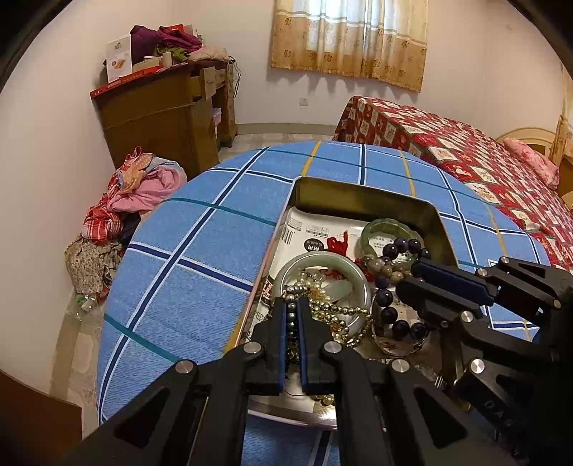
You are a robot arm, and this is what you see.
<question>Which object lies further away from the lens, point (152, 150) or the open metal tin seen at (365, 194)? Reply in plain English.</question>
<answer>The more distant is point (152, 150).</answer>
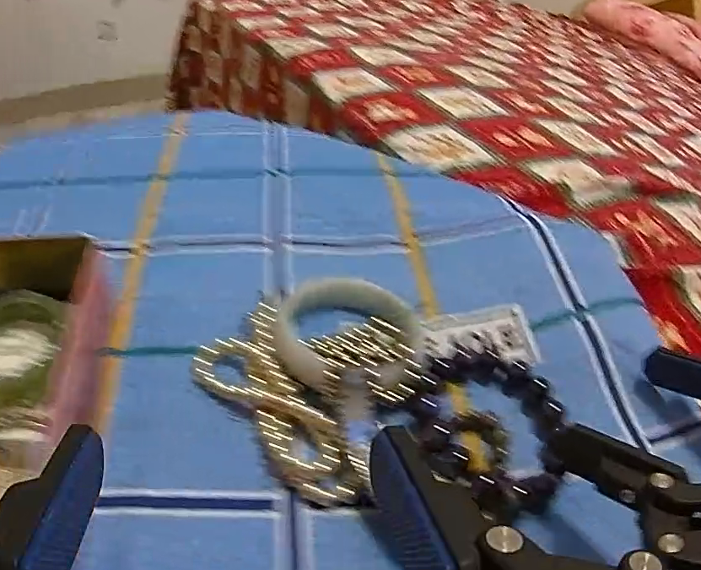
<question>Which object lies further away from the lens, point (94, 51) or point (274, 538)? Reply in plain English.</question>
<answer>The more distant is point (94, 51).</answer>
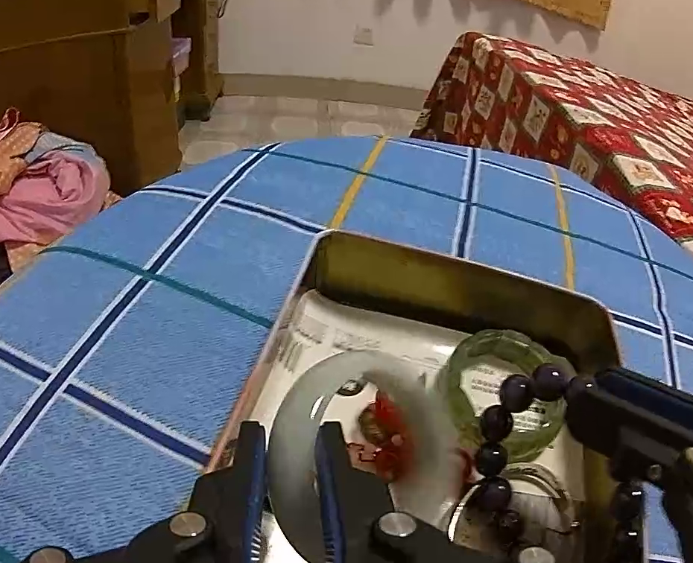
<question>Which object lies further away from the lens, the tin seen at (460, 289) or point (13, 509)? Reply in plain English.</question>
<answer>The more distant is the tin seen at (460, 289).</answer>
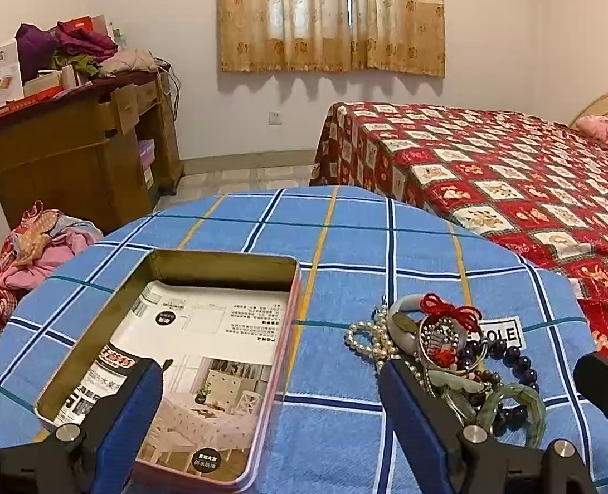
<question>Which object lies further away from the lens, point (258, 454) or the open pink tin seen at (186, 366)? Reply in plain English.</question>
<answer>The more distant is the open pink tin seen at (186, 366).</answer>
